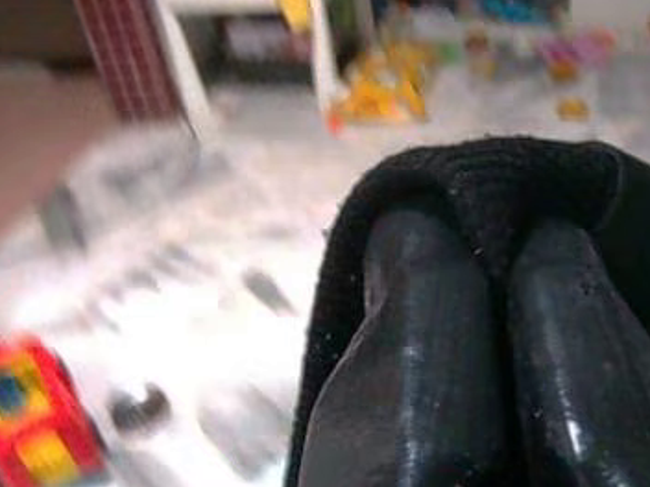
Prompt: What's the camera depth reading for the spot at pixel (150, 395), in metres? Answer in JSON.
Response: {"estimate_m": 1.23}

Prompt: In this picture, how far from the camera is the spot at pixel (344, 380), in metres? Answer in JSON.
Response: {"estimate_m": 0.07}

Prompt: Tell me how far into the scene the spot at pixel (200, 432) sits, measured from the camera. Use metres. Answer in JSON.
Response: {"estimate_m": 1.19}

